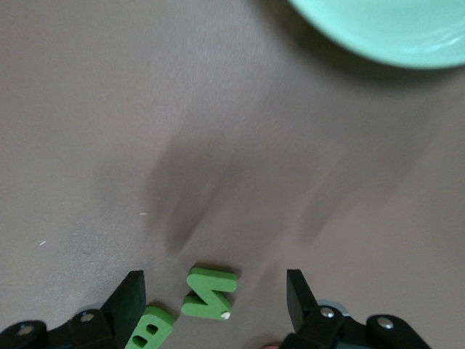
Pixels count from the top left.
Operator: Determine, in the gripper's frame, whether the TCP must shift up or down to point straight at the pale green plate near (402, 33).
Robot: up
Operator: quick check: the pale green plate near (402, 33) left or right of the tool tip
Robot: right
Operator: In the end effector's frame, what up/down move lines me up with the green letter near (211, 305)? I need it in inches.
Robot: 1.0 down
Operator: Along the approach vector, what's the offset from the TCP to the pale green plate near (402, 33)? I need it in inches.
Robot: 0.3
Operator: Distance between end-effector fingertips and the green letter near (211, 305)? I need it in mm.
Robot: 30
